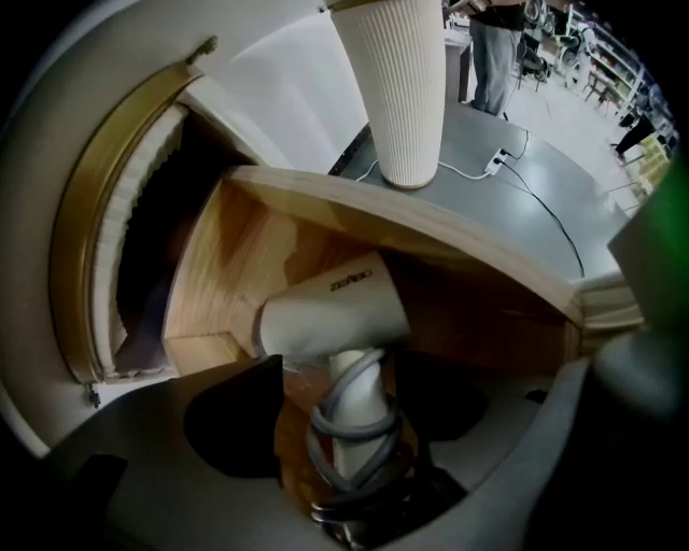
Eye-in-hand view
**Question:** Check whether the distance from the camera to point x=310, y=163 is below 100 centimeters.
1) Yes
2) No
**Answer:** 1

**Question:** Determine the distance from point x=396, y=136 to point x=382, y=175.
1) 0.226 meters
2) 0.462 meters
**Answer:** 1

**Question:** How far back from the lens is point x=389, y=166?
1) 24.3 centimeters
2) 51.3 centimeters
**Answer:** 2

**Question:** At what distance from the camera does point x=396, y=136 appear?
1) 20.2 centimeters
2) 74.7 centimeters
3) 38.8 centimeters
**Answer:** 3

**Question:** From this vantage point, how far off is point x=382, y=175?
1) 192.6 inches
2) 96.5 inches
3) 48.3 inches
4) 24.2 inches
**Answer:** 4

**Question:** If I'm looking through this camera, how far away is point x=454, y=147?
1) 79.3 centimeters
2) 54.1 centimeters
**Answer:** 2

